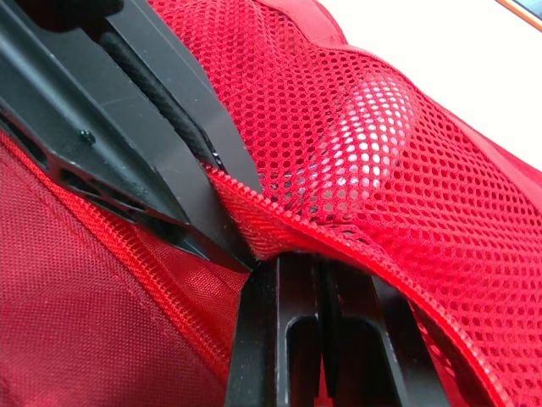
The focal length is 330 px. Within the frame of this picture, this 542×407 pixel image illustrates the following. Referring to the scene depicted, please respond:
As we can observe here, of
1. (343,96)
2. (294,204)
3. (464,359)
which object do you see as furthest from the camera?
(343,96)

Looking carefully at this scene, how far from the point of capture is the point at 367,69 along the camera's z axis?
12.5 centimetres

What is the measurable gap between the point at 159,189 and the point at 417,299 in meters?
0.054

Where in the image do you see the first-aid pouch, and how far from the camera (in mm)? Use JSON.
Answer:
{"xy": [423, 195], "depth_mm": 105}

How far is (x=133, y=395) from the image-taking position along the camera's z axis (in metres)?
0.086

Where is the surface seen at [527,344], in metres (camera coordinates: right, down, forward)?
(0.073, 0.040, 0.094)

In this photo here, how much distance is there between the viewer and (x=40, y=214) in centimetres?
9.7

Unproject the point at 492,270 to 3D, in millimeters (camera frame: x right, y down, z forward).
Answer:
(70, 21, 105)

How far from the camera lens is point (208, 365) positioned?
8.8 cm

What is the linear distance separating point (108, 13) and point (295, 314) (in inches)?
2.71

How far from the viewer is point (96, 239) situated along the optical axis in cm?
9.6

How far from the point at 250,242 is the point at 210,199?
14mm

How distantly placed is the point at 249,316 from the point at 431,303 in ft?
0.115

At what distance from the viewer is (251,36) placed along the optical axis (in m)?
0.131

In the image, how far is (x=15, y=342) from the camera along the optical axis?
0.087 m

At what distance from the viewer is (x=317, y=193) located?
0.288ft

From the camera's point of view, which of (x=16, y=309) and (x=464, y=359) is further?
(x=16, y=309)
